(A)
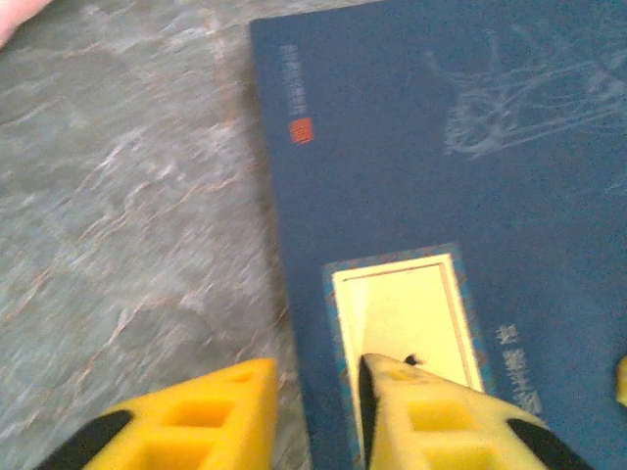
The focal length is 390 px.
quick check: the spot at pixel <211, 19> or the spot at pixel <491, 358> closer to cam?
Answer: spot at pixel <491, 358>
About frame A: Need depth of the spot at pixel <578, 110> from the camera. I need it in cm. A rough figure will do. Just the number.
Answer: 11
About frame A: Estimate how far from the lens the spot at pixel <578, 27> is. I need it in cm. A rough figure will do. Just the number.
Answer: 12
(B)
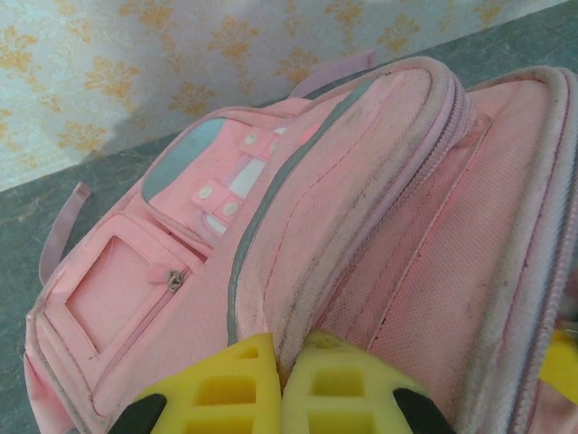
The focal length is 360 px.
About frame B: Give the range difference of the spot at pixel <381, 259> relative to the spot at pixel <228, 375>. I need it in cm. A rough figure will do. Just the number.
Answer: 3
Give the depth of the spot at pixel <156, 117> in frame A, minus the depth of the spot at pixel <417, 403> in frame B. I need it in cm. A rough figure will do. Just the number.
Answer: 5
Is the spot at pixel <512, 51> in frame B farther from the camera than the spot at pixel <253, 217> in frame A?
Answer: Yes.
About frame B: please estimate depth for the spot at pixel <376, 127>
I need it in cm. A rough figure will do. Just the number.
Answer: 11
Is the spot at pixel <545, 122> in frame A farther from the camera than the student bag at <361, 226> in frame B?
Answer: Yes.
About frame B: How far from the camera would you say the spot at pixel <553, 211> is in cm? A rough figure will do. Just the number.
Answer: 9
